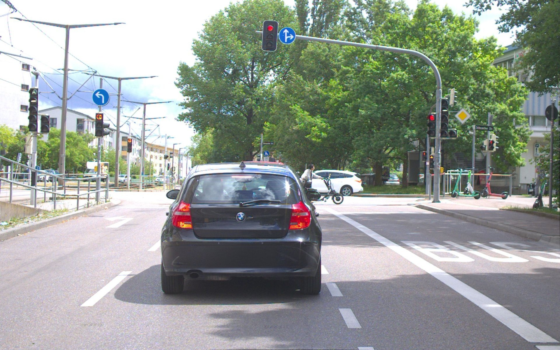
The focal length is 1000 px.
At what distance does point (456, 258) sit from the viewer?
1540 cm

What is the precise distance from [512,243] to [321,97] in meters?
54.9

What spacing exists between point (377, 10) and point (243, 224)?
223 ft

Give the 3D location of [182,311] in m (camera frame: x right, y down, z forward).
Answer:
(-0.93, 1.35, 9.74)

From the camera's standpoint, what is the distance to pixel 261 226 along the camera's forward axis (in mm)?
10076

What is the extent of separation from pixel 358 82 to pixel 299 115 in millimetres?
6367

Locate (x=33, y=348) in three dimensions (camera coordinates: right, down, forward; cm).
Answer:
(-192, 138, 783)

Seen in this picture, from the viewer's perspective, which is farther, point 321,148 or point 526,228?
point 321,148

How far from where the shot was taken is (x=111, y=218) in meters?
25.2

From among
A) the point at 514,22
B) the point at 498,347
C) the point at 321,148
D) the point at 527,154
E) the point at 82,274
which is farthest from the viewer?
the point at 321,148

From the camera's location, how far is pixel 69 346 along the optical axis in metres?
7.85

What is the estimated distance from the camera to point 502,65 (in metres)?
74.6

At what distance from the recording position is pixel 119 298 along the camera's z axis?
415 inches

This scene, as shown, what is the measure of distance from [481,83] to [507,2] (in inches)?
1573

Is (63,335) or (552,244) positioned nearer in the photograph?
(63,335)

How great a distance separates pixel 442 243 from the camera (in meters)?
18.5

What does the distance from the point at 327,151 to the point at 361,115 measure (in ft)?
21.5

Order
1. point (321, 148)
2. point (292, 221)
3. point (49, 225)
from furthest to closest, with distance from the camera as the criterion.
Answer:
point (321, 148), point (49, 225), point (292, 221)

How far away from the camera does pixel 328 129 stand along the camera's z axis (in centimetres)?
6993

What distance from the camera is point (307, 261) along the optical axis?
32.9 ft

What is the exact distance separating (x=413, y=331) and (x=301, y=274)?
1.61 meters

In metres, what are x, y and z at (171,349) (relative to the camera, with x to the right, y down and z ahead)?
(-0.83, 1.37, 7.78)

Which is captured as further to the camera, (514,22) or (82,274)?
(514,22)
